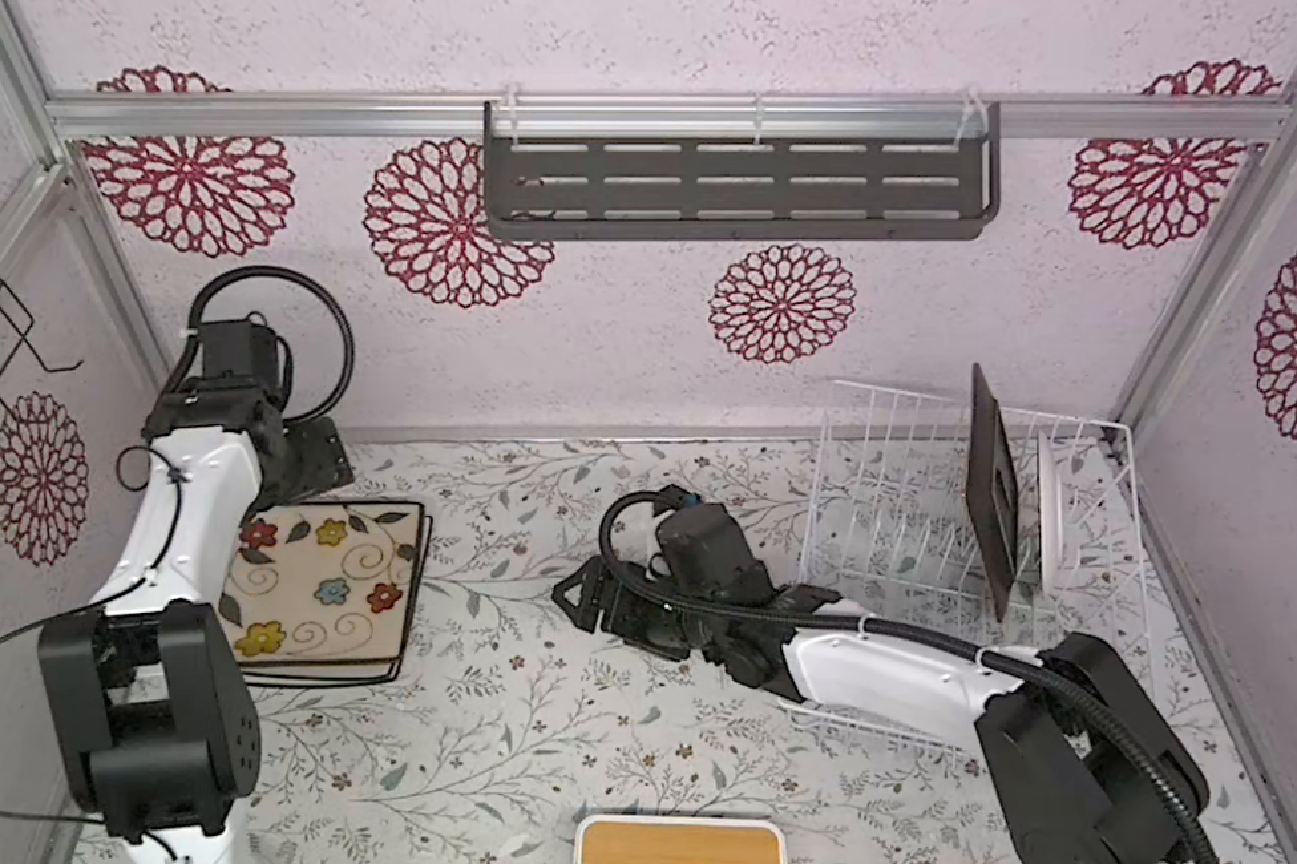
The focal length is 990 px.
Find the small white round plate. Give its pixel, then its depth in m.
(1051, 505), 0.985 m
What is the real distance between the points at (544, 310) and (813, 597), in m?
0.564
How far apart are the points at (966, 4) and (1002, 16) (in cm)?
3.8
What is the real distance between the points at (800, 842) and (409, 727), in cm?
39.4
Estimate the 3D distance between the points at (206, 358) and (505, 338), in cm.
45.1
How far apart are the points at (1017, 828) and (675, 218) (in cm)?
63.4
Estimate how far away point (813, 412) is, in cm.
128.5
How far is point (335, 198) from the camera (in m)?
1.028
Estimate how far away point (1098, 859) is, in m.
0.511
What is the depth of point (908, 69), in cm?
92.8
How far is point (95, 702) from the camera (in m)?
0.544
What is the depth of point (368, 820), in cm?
92.5
